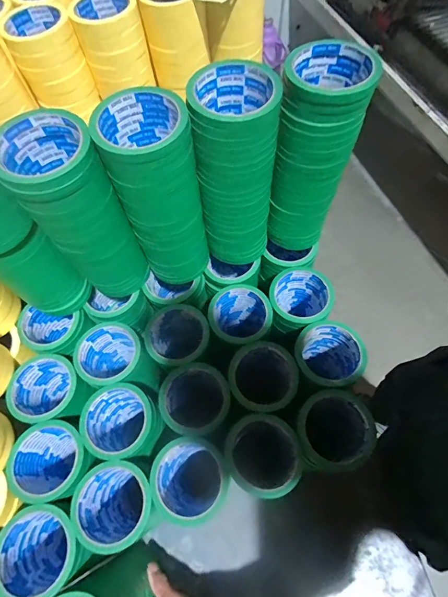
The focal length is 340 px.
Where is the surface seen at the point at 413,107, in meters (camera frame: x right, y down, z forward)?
(0.765, -0.769, 1.358)

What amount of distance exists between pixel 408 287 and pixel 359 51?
142.5 centimetres

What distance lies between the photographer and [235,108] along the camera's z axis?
382 millimetres

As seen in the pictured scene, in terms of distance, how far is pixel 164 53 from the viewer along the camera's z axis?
1.782 feet

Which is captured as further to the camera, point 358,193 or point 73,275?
point 358,193

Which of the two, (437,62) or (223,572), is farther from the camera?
(437,62)

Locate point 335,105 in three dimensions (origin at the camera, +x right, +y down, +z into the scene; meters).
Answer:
(0.105, -0.182, 0.318)

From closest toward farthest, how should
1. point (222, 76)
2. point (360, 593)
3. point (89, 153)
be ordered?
1. point (89, 153)
2. point (222, 76)
3. point (360, 593)

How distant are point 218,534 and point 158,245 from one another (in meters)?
0.52

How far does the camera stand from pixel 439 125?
4.241 ft

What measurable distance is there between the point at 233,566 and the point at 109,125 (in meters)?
0.67

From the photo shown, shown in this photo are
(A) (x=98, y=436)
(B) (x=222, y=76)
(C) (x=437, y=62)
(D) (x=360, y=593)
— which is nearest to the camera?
(B) (x=222, y=76)

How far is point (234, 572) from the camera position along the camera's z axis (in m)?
0.56

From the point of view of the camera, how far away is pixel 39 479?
0.46m

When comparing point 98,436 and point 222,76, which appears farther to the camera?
point 98,436

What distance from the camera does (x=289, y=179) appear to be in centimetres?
41.7

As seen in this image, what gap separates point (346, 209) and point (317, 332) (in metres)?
1.38

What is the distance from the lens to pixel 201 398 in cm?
49.4

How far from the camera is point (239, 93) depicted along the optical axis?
1.201 feet

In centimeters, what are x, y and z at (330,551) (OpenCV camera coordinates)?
(17.8, 42.4, 56.4)

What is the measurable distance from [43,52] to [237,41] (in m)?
0.29

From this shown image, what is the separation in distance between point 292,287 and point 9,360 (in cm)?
43.7

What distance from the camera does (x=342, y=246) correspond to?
1.66 metres
